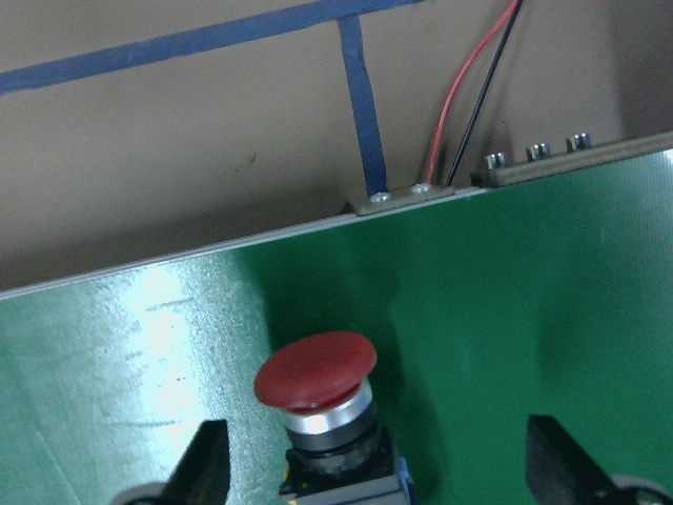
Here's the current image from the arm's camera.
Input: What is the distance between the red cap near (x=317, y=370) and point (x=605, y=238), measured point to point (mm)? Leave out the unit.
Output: 105
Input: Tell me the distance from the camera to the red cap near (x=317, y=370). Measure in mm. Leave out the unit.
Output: 147
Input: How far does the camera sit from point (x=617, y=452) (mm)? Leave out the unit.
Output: 175
